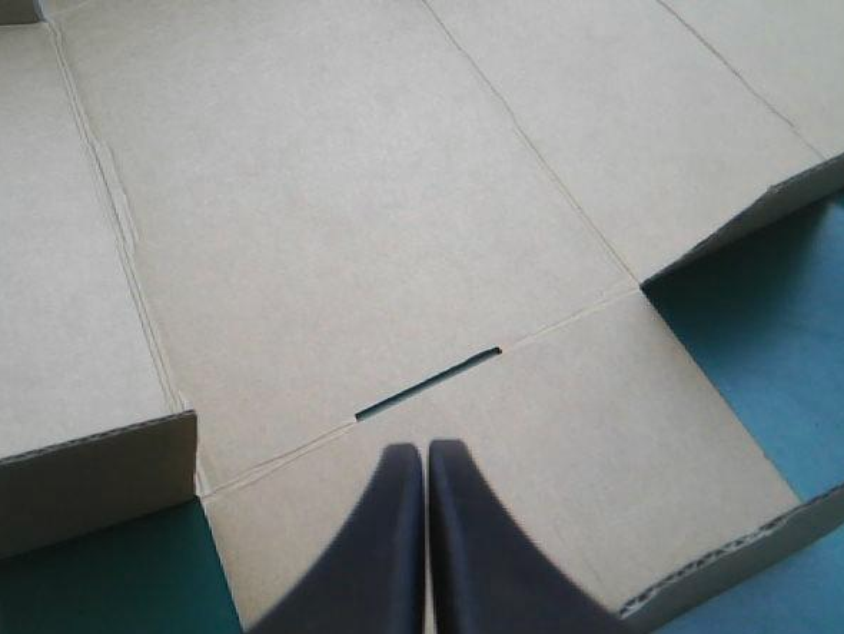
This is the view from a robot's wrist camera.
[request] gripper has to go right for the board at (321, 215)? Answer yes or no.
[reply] No.
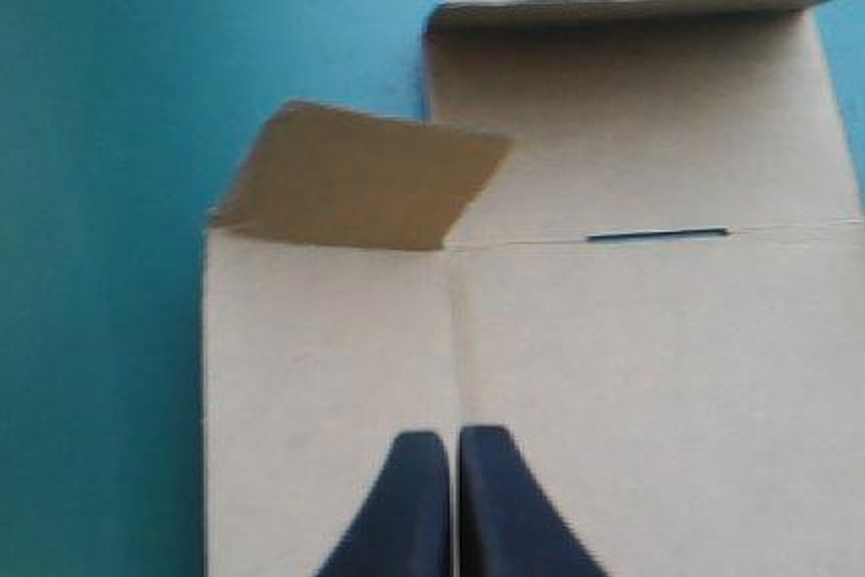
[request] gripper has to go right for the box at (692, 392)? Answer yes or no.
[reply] Yes.
